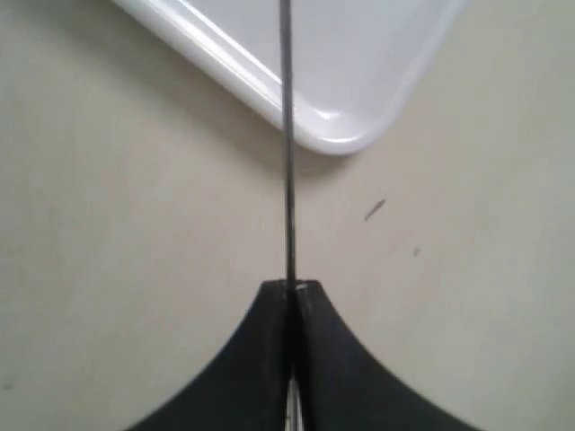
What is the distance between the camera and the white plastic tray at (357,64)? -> 186mm
